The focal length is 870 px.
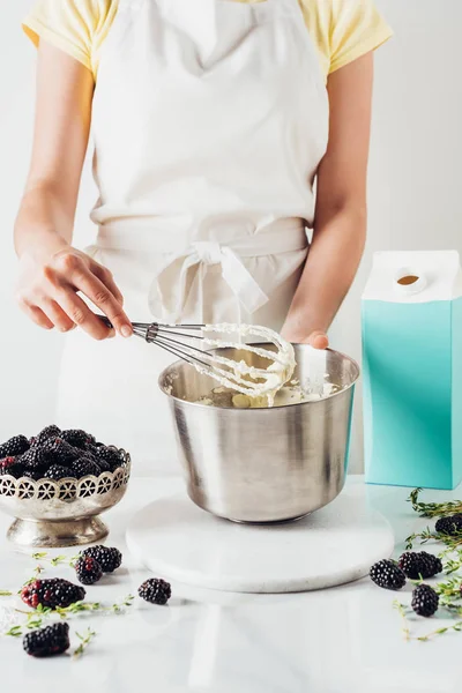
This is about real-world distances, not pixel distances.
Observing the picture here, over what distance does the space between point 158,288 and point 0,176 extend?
1.17 meters

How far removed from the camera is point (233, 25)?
1.80 metres

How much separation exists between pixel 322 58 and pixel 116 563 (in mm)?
1196

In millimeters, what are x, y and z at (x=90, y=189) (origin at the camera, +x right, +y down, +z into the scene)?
(-426, -475, 2639)

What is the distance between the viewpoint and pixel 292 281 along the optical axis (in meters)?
1.87

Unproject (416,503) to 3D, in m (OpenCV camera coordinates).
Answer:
(0.29, 0.24, 1.34)

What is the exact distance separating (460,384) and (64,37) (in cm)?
105

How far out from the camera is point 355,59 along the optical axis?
73.3 inches

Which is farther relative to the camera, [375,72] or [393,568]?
[375,72]

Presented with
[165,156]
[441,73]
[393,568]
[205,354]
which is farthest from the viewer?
[441,73]

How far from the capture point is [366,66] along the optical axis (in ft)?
6.17

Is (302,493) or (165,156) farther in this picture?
(165,156)

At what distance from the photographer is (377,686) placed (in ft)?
2.84

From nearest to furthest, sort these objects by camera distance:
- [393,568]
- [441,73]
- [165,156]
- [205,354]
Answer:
1. [393,568]
2. [205,354]
3. [165,156]
4. [441,73]

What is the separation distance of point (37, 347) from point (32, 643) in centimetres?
193

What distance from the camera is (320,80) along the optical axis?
182 centimetres

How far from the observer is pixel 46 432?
1.28 m

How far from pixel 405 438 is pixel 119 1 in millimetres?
1068

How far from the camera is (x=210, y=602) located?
3.48 feet

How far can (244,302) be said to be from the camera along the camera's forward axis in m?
1.73

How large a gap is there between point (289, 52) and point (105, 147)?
43cm

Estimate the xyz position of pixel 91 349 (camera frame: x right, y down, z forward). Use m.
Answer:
(-0.29, 0.01, 1.83)

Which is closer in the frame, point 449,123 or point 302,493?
point 302,493
